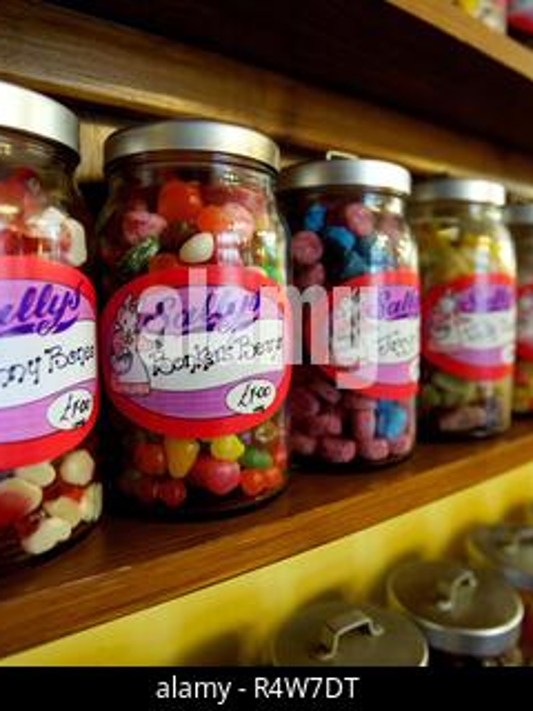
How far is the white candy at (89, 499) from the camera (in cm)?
33.1
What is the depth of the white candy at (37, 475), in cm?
28.9
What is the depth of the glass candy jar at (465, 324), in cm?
54.1
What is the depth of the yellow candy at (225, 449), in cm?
34.7
